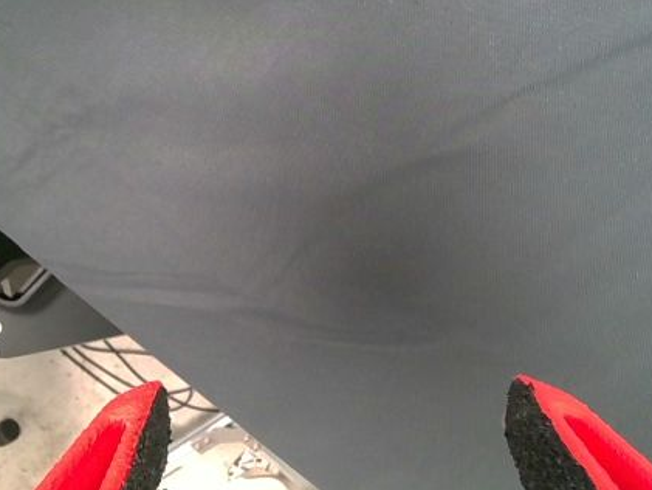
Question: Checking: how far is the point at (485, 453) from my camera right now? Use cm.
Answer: Approximately 32.2 cm

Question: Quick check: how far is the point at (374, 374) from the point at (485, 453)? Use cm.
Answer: Approximately 8.0 cm

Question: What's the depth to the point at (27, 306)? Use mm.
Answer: Approximately 922 mm

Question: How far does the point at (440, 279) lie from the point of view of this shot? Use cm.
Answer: Approximately 27.8 cm

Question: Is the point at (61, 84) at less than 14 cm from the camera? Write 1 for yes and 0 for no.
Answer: 0

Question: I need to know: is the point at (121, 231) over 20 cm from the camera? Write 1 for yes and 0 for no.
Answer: 1

